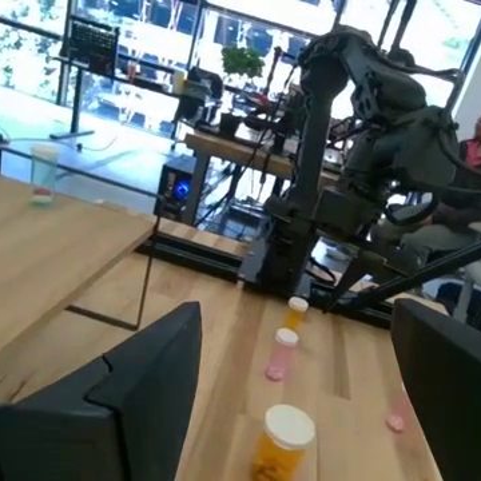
Prompt: Should the gripper go up or down in the onboard camera view so it's aimed squarely at the white cap at 289,425?
Response: Down

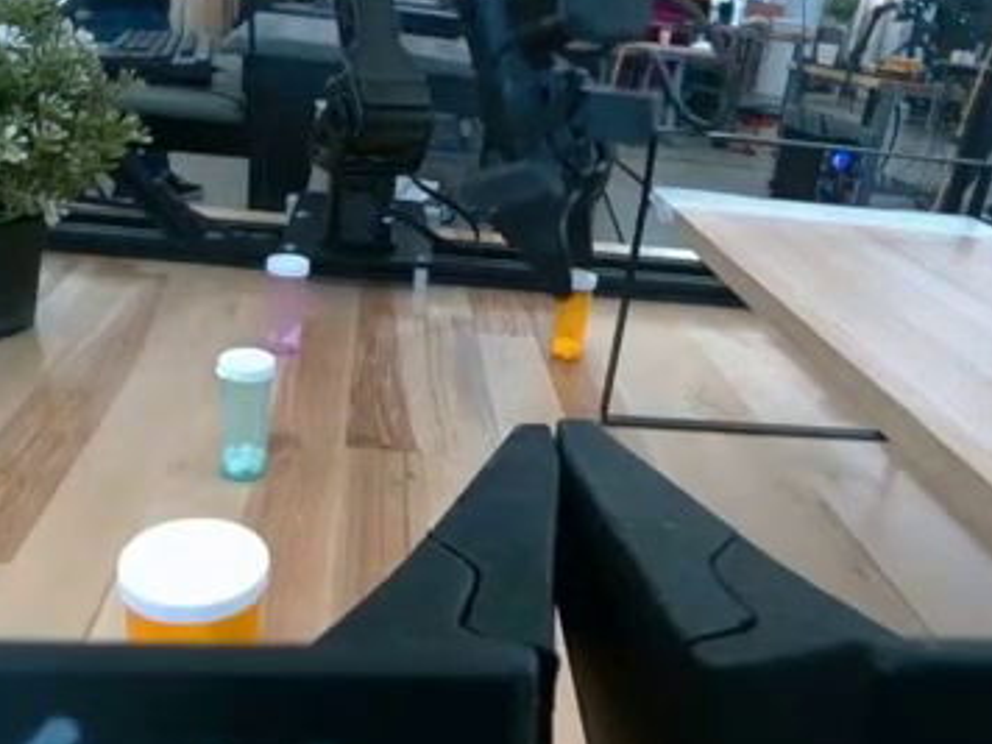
Prompt: Should the gripper go up or down in the onboard camera view so it's aimed squarely at the small orange bottle at 193,567?
Response: Down

